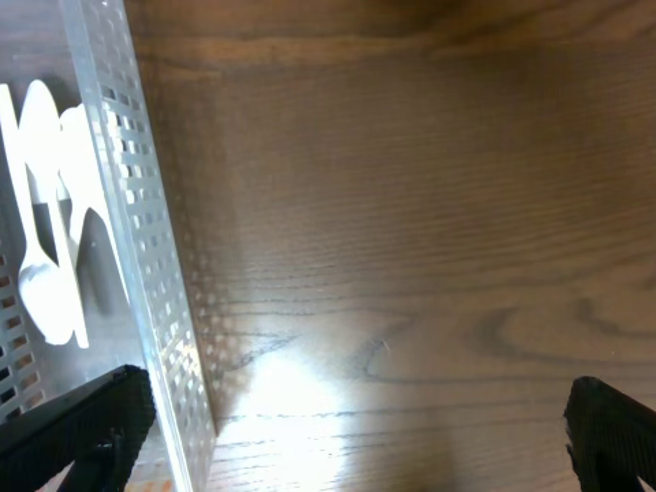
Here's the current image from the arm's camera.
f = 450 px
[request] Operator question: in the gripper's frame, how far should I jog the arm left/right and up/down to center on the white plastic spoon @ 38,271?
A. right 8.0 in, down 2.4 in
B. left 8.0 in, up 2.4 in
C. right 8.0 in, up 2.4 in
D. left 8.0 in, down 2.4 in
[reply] D. left 8.0 in, down 2.4 in
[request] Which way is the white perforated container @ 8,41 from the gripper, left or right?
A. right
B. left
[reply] B. left
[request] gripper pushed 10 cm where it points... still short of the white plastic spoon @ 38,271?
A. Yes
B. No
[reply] A. Yes
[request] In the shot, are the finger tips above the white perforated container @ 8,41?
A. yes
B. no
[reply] B. no
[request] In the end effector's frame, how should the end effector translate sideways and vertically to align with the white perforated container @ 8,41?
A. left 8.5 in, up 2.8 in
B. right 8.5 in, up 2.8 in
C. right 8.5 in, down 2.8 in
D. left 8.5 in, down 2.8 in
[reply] A. left 8.5 in, up 2.8 in
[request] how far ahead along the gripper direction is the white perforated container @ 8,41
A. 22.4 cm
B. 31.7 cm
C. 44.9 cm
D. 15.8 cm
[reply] A. 22.4 cm
